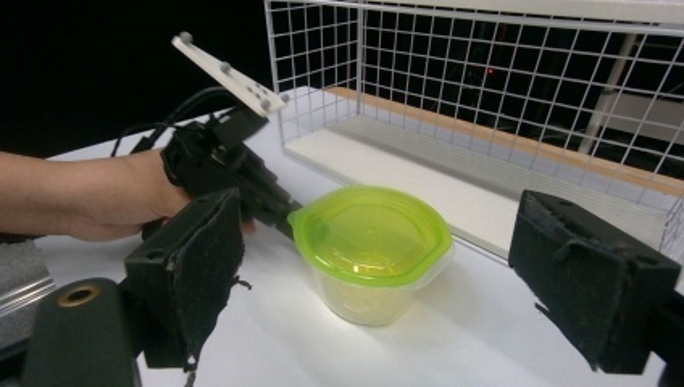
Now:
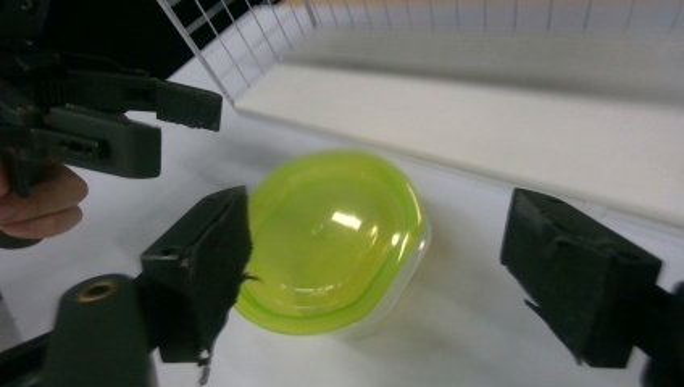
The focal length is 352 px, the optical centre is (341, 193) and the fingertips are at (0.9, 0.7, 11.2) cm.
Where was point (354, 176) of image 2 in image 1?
[399, 207]
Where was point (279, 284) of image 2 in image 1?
[333, 252]
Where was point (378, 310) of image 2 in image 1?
[416, 282]
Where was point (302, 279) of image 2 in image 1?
[352, 255]
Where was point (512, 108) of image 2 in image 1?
[503, 207]
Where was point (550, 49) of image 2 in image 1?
[532, 180]
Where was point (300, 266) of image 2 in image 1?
[354, 248]
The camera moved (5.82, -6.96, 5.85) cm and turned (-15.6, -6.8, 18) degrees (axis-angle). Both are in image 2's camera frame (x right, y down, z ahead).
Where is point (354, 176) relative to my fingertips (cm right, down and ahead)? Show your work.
Same point in image 1: (399, 207)
Lens distortion: small
Corrected for the turn = (399, 207) rotated by (15.6, 6.8, -18) degrees = (431, 83)
Shift in y = 83 - 176 = -93 px
Pixels from centre = 83 - 193 = -110 px
Depth = (focal length × move down - pixels from centre × move ahead) / shift = (352 × (-6.96) - (-110) × 5.85) / (-93) = (-2449.92 - (-643.5)) / (-93) = -1806.42 / (-93) = 19.4 cm
Right of the camera = (x - centre x) × depth / focal length = (354 - 341) × 19.4 / 352 = 0.7 cm
Down from the camera = (y - centre y) × depth / focal length = (176 - 193) × 19.4 / 352 = -0.9 cm
Offset = (right, down, depth) - fingertips = (0.7, -0.9, 19.4) - (0.9, 0.7, 11.2) = (-0.2, -1.6, 8.2) cm
Between the fingers? no
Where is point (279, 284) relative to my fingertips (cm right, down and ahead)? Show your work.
Same point in image 1: (333, 252)
Lens distortion: small
Corrected for the turn = (333, 252) rotated by (15.6, 6.8, -18) degrees = (378, 150)
Shift in y = 150 - 284 = -134 px
Pixels from centre = 150 - 193 = -43 px
Depth = (focal length × move down - pixels from centre × move ahead) / shift = (352 × (-6.96) - (-43) × 5.85) / (-134) = (-2449.92 - (-251.55)) / (-134) = -2198.37 / (-134) = 16.4 cm
Right of the camera = (x - centre x) × depth / focal length = (279 - 341) × 16.4 / 352 = -2.9 cm
Down from the camera = (y - centre y) × depth / focal length = (284 - 193) × 16.4 / 352 = 4.2 cm
Offset = (right, down, depth) - fingertips = (-2.9, 4.2, 16.4) - (0.9, 0.7, 11.2) = (-3.8, 3.5, 5.2) cm
Between the fingers? no
